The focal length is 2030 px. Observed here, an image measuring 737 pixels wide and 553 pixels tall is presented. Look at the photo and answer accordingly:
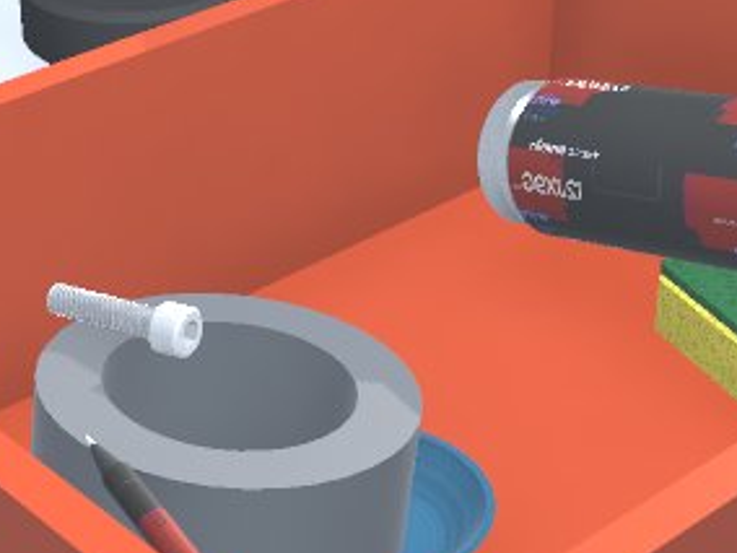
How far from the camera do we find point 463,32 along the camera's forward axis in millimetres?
807

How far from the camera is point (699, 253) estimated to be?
28.36 inches

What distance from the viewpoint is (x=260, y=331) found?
0.64 m

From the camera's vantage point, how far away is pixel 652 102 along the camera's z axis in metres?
0.73
